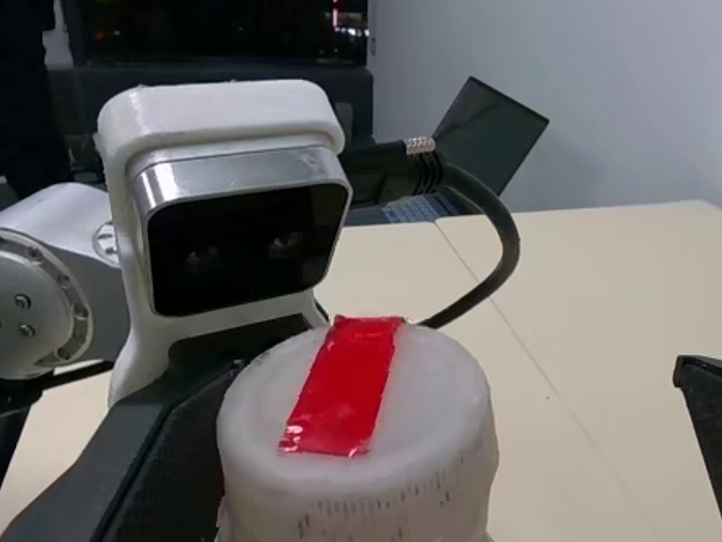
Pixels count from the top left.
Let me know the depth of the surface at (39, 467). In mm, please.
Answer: 394 millimeters.
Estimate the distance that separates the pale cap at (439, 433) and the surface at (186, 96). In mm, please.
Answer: 81 millimeters.
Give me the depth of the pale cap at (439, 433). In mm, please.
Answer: 76 millimeters.
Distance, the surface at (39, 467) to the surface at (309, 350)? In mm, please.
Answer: 373 millimeters.
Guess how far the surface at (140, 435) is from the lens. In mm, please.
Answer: 70 millimeters.
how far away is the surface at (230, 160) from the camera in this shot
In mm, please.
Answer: 118 millimeters.
